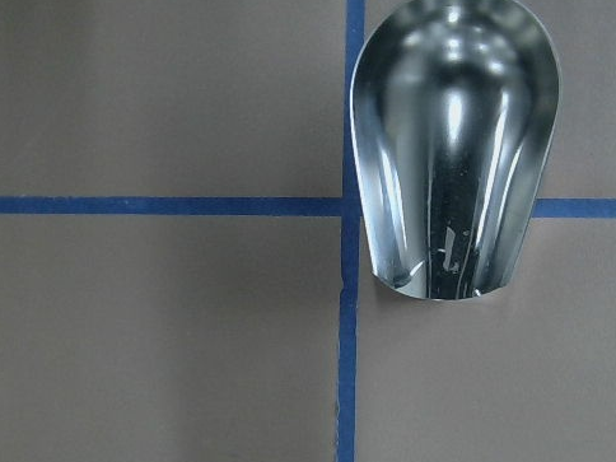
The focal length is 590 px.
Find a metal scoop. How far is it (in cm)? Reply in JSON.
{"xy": [451, 148], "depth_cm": 28.7}
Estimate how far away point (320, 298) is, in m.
0.324
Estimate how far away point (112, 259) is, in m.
0.334
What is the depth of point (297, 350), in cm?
32.6
